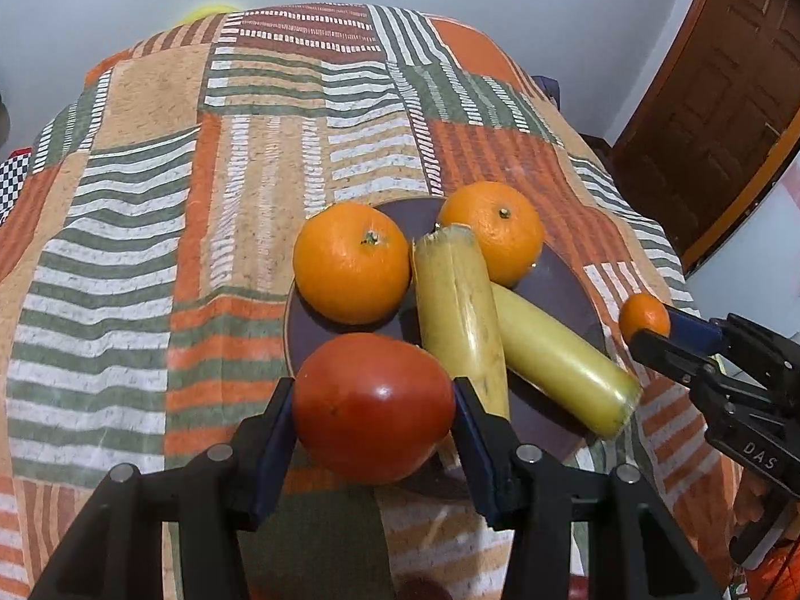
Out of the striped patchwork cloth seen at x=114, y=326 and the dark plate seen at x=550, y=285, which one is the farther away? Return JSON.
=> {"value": "dark plate"}
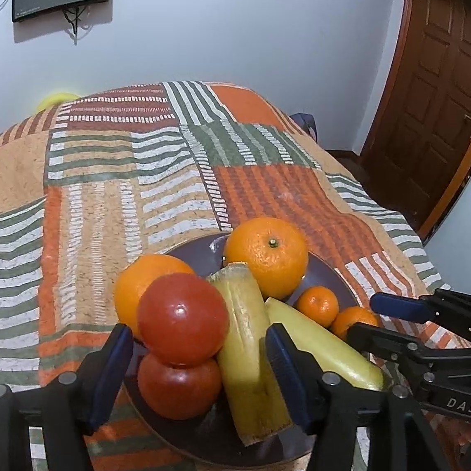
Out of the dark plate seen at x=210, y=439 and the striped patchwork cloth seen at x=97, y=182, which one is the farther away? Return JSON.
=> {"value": "striped patchwork cloth"}
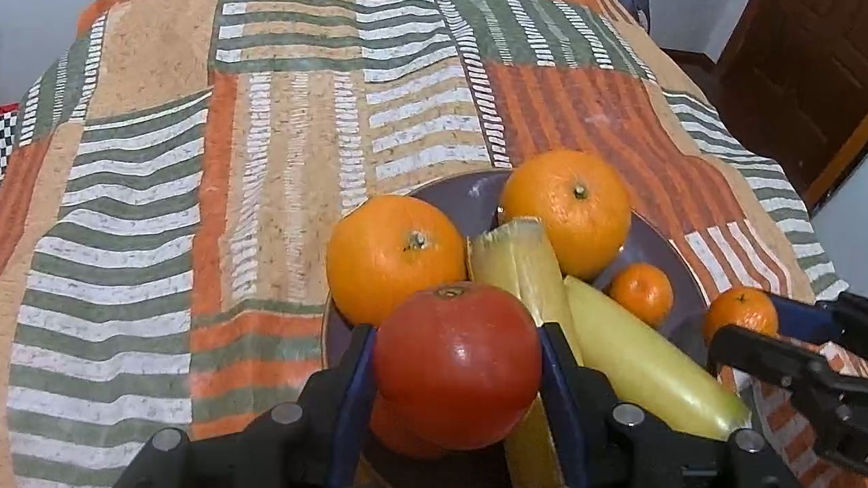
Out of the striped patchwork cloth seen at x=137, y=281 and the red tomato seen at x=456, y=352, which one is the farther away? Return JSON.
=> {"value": "striped patchwork cloth"}
